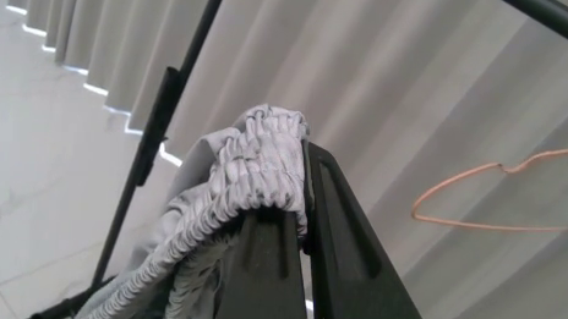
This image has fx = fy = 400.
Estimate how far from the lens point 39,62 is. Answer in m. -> Point 39,62 sits about 1.790 m away.
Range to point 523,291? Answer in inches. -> Point 523,291 sits about 42.4 in away.
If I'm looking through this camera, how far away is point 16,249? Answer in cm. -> That's 108.1 cm.
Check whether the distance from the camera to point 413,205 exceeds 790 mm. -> yes
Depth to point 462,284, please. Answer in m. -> I'd estimate 1.141 m.
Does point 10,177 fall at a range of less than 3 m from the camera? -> yes
